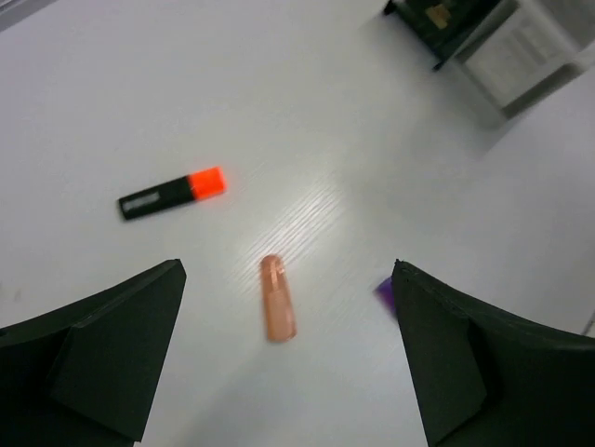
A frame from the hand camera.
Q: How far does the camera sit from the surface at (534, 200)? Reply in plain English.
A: 18.0 inches from the camera.
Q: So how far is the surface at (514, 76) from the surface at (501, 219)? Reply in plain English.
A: Roughly 6.5 inches in a straight line.
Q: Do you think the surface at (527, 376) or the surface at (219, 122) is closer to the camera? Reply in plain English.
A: The nearer one is the surface at (527, 376).
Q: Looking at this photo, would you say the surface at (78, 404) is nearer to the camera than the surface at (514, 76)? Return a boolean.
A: True
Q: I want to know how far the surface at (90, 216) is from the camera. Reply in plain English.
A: That's 14.1 inches.
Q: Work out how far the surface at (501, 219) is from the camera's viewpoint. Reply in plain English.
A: The depth is 17.4 inches.
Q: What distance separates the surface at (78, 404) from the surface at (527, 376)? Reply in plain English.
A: It's about 3.6 inches.
